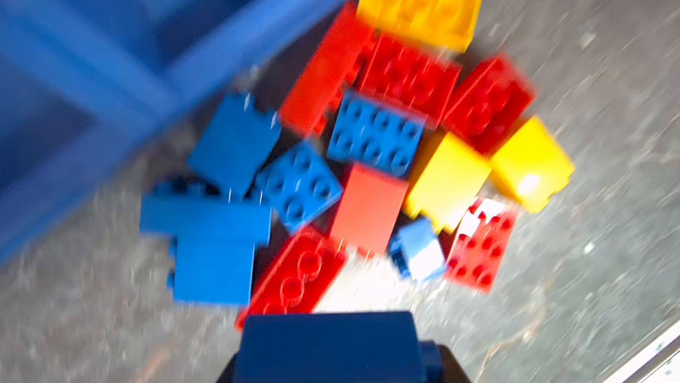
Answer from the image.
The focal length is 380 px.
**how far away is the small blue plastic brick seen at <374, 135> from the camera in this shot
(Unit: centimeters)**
I'd say 20.8cm.

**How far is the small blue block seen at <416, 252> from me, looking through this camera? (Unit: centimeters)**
Its depth is about 20.4cm.

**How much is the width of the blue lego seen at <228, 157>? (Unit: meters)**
Around 0.032m, I'd say.

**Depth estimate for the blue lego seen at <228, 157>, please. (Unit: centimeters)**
I'd say 18.9cm.

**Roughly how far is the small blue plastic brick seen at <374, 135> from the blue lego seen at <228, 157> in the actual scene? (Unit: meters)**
Around 0.078m, point to point.

